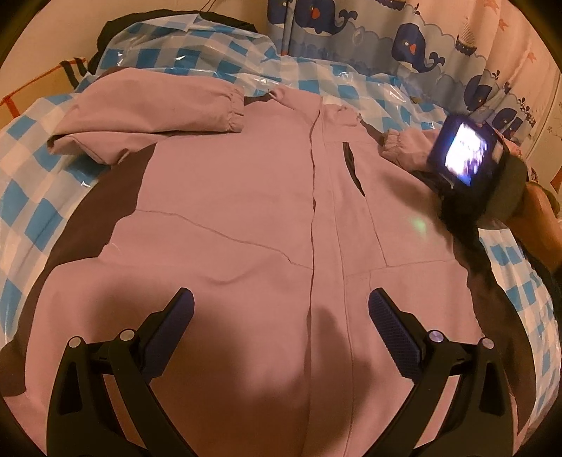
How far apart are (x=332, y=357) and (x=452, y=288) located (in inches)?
6.50

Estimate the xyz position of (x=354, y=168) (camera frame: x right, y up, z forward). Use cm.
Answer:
(10.9, 8.8, 29.2)

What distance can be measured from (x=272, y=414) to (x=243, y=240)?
0.138 metres

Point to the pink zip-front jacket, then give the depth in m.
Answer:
[246,211], 0.205 m

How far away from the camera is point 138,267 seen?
146mm

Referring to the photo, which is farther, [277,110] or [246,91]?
[246,91]

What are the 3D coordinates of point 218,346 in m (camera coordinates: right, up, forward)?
(-0.040, -0.077, 0.124)

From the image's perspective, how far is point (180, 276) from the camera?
15.1 centimetres

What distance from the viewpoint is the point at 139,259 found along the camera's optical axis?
0.496 feet

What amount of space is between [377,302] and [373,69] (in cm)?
108.3

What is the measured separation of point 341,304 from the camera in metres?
0.157

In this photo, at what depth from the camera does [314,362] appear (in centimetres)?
12.5

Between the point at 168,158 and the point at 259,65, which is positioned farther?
the point at 259,65

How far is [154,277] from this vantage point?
145 millimetres

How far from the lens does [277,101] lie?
0.371 metres

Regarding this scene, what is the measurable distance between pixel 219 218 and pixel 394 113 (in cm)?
59.9

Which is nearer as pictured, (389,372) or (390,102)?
(389,372)

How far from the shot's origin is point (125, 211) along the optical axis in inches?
6.82
